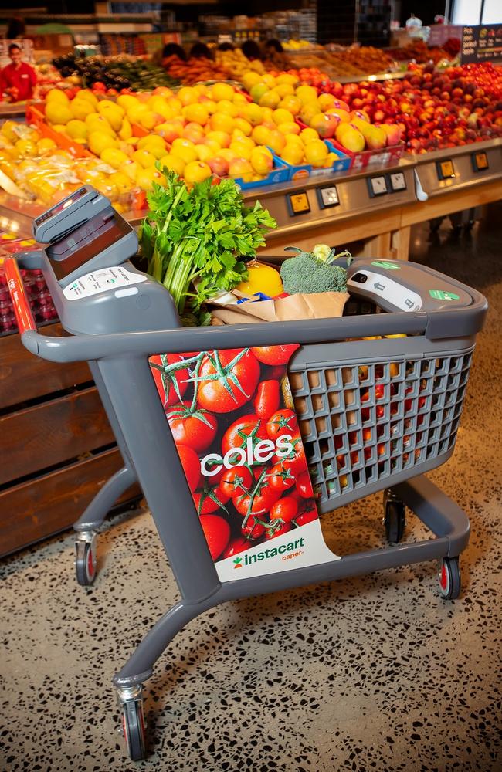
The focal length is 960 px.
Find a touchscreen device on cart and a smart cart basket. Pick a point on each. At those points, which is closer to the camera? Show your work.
Touchscreen device on cart: pixel (93, 246), depth: about 192.2 cm
Smart cart basket: pixel (337, 428), depth: about 211.7 cm
Comparison: 192.2 < 211.7
Answer: touchscreen device on cart
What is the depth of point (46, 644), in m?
2.469
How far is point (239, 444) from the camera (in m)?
1.991
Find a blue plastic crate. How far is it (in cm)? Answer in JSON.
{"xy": [317, 170], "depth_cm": 370.2}
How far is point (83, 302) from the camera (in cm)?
180.6
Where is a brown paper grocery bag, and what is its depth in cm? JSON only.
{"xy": [282, 309], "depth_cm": 206.6}
